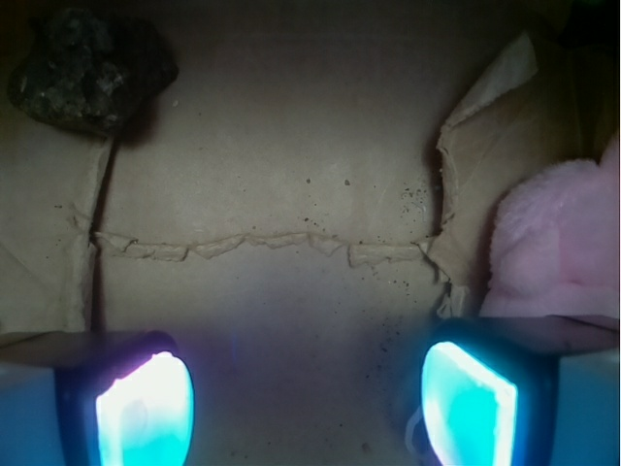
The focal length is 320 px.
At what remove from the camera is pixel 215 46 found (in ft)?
0.31

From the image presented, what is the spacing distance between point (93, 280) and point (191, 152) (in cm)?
4.6

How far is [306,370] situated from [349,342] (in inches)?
0.61

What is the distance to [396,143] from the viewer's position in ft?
0.33

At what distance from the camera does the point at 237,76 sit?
0.10 meters

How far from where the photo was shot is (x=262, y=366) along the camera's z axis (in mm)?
93

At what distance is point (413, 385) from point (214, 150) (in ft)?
0.31

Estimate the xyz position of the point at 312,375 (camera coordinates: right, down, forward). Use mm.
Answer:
(5, 41, 94)

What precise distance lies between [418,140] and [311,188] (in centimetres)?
3.8

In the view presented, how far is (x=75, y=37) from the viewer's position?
6.5cm

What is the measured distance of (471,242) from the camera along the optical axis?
0.322 ft

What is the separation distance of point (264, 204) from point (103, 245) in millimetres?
48

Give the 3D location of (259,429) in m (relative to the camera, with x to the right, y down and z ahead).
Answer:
(-0.010, 0.057, 0.092)

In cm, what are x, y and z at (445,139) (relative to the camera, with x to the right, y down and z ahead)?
(4.5, -2.9, 9.3)

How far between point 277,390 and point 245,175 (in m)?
0.06

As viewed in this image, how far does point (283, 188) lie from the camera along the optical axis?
0.10 m

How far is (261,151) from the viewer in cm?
9.6

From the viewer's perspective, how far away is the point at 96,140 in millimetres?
91
